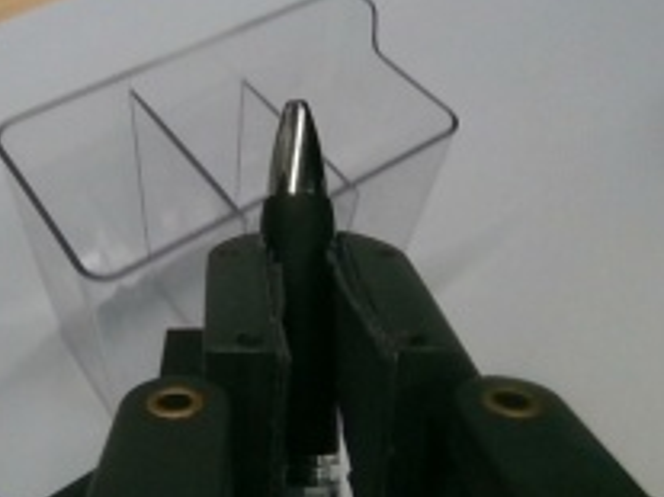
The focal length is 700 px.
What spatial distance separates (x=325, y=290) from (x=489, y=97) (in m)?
0.300

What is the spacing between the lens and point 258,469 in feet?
0.244

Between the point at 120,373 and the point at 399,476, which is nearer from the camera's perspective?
the point at 399,476

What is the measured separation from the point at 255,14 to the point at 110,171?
201mm

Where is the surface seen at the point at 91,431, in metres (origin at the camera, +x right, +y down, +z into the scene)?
(-0.084, 0.064, 0.233)

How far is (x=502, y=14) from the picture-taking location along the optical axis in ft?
1.360

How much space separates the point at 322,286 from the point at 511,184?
257mm

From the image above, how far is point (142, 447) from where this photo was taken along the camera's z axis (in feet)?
0.201

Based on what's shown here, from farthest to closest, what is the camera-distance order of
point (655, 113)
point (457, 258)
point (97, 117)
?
point (655, 113), point (457, 258), point (97, 117)

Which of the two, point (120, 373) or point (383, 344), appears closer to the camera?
point (383, 344)

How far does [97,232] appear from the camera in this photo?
233mm

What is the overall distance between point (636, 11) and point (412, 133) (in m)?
0.262

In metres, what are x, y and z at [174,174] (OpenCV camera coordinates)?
(-0.055, -0.026, 0.239)

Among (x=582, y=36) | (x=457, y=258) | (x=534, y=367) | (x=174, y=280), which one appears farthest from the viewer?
(x=582, y=36)

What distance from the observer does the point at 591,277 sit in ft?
1.009

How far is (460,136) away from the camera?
0.349 meters

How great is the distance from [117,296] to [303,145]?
0.278 ft

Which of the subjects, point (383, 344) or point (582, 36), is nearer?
point (383, 344)

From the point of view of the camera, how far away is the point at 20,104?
320 mm

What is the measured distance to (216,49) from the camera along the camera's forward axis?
0.696 feet

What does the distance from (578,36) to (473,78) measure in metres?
0.077

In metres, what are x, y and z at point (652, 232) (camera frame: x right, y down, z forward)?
(0.138, -0.007, 0.327)

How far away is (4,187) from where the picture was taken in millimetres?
290
